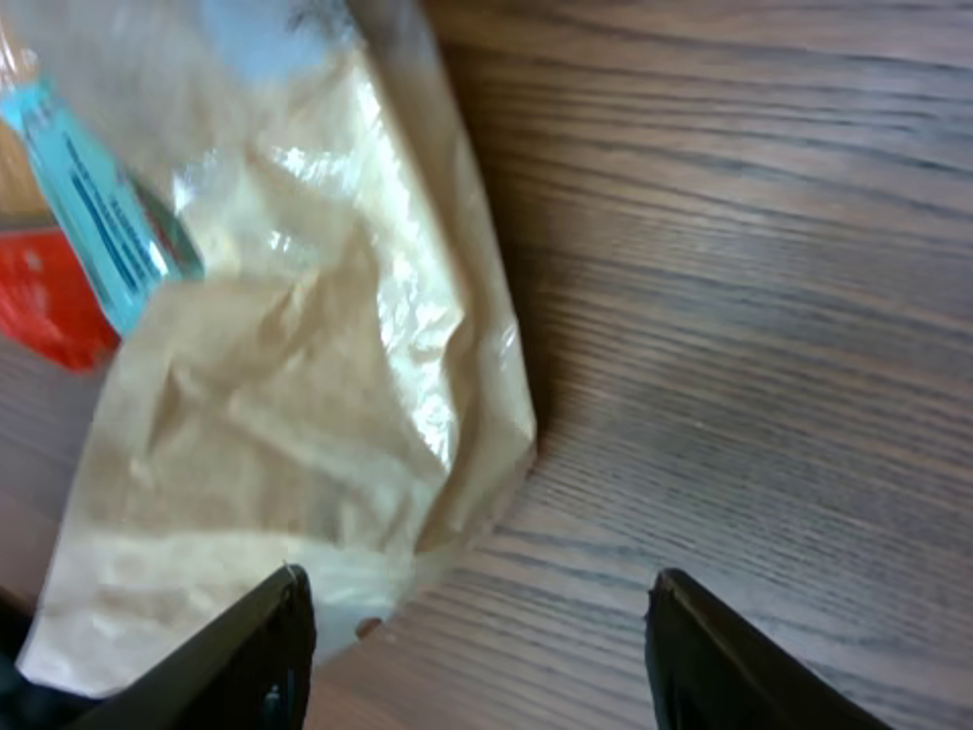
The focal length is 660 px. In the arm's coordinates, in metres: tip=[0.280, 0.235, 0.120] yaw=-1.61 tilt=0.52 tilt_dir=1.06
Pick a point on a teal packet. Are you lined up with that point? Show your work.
Teal packet: at (132, 250)
Going straight down, the gripper lands at: (666, 402)
Offset right in the picture ≈ -0.195 m
Offset up in the picture ≈ 0.044 m
Picture right, in the arm's axes = (cos(yaw), sin(yaw)) = (cos(-1.61), sin(-1.61)) = (-0.039, -0.999)
Picture up, in the arm's axes = (-sin(yaw), cos(yaw)) = (0.999, -0.039)
Move = offset right × picture right + offset up × picture up = -0.195 × (-0.039, -0.999) + 0.044 × (0.999, -0.039) = (0.052, 0.193) m
Goal = tip + move = (0.280, 0.235) + (0.052, 0.193) = (0.332, 0.428) m
Distance to move = √(0.052² + 0.193²) = 0.200 m
Lined up (within 0.02 m)? 0.200 ≥ 0.02, so no
